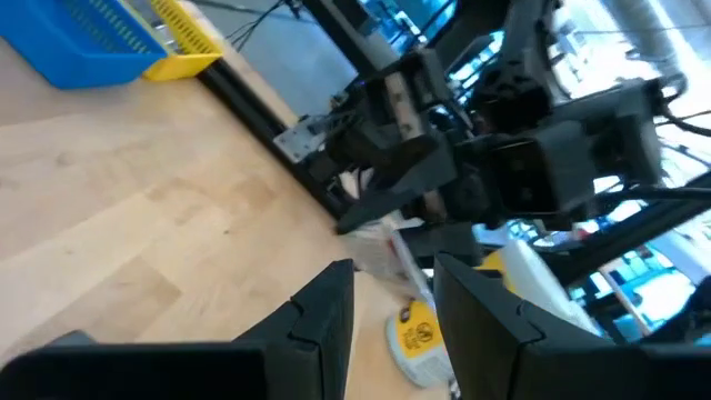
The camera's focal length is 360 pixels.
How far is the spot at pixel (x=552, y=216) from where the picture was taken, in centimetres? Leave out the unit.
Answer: 20
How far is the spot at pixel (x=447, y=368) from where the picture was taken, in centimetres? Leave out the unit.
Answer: 45
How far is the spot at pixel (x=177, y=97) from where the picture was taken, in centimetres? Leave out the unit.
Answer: 46
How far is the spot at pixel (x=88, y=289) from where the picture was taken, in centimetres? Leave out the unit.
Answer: 25
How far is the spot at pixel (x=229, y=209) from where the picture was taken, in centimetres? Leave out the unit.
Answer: 41
